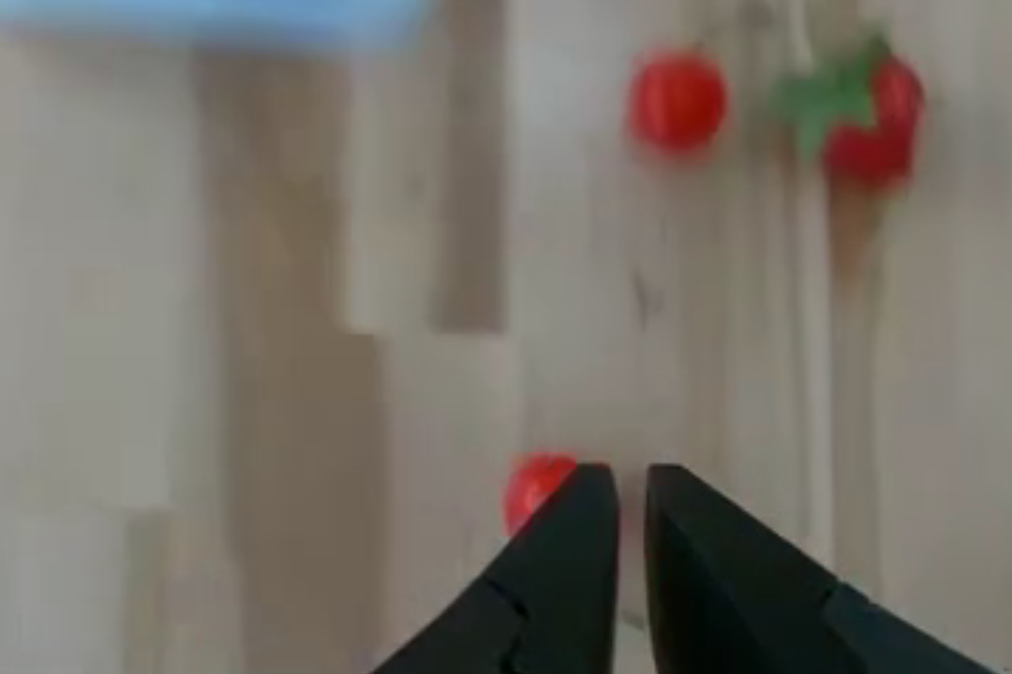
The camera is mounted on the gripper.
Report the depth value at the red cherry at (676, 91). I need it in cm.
23.7 centimeters or so.
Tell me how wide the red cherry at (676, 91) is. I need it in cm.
Roughly 2.5 centimeters.
